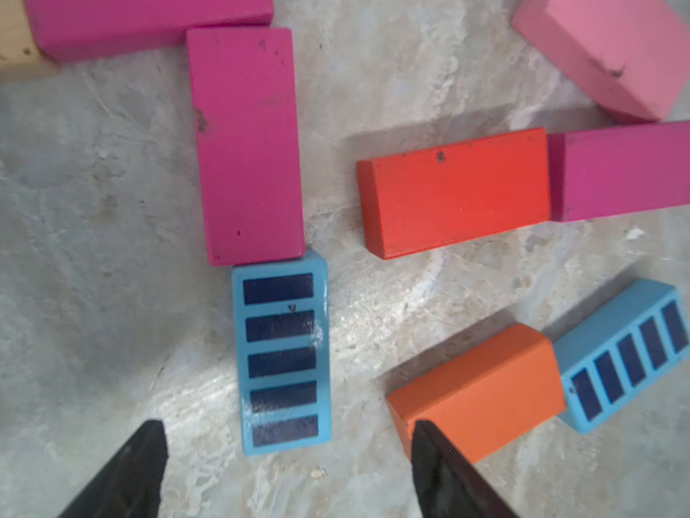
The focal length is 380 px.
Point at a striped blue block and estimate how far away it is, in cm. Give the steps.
Position in the image: (633, 340)
Opposite edges: (565, 392), (681, 304)
Apparent size = √((681 - 565)² + (392 - 304)²) = 146 px
Actual size ≈ 5.7 cm
Distance = focal length · actual size / apparent size = 380 · 5.7 / 146 = 14.8 cm
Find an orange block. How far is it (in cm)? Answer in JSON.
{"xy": [494, 391], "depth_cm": 13.3}
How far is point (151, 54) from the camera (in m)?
0.111
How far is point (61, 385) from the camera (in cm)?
11.9
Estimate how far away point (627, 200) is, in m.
0.132
